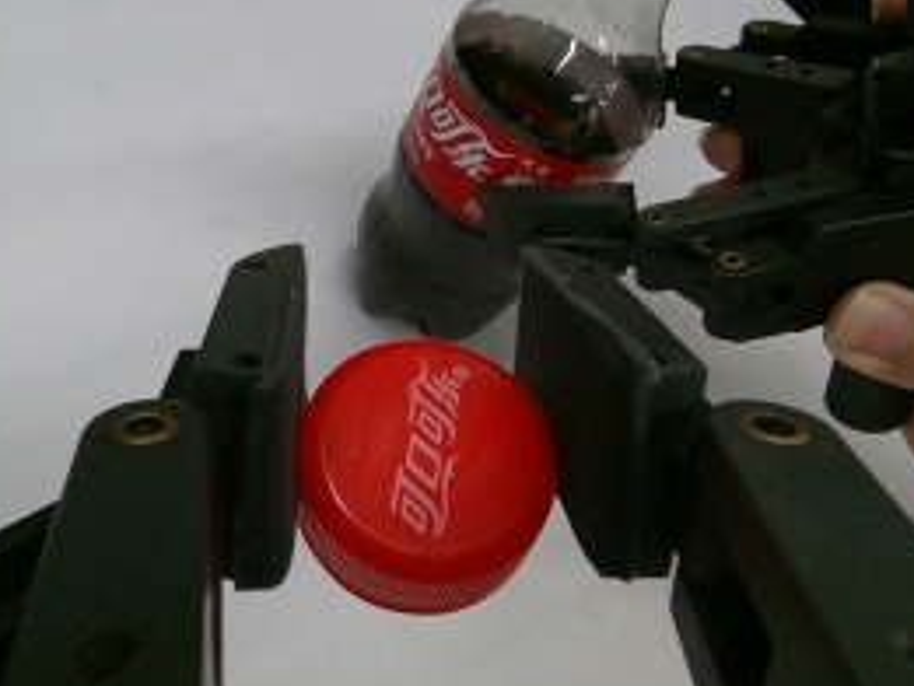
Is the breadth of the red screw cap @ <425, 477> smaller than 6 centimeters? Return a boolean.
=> True
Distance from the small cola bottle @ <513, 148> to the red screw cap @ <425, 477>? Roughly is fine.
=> Roughly 14 centimeters.
